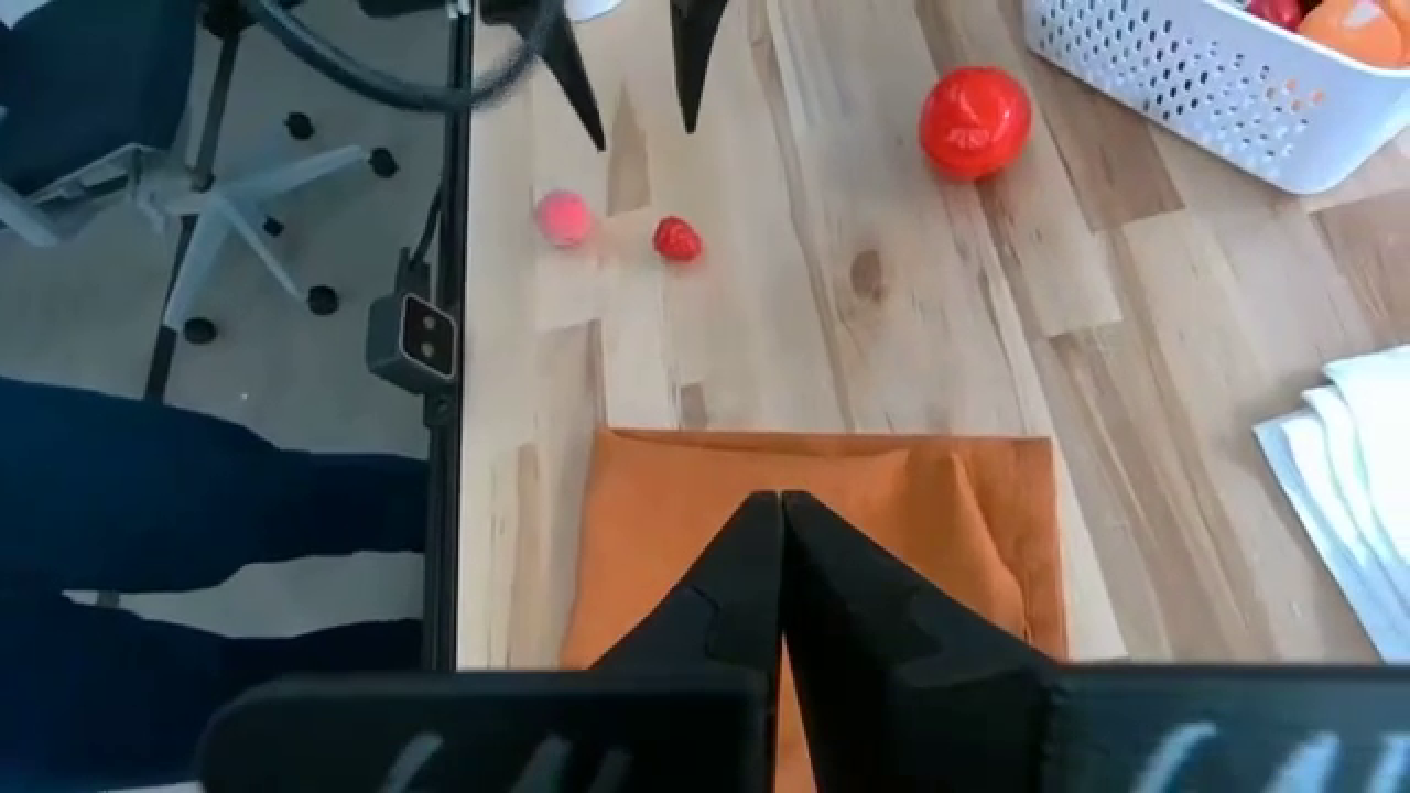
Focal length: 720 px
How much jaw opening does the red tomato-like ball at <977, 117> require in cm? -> approximately 5.2 centimeters
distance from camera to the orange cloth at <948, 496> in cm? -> approximately 31.5 centimeters
